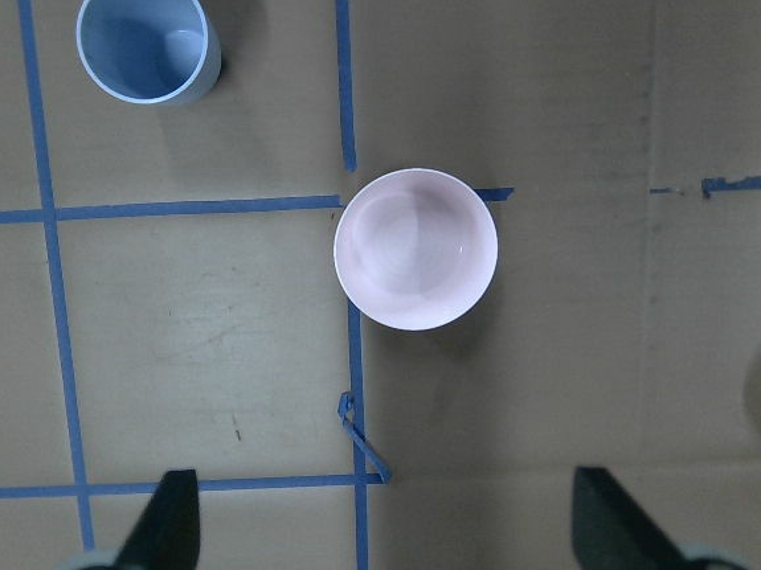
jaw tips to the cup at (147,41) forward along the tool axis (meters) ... 0.310
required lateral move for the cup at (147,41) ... left
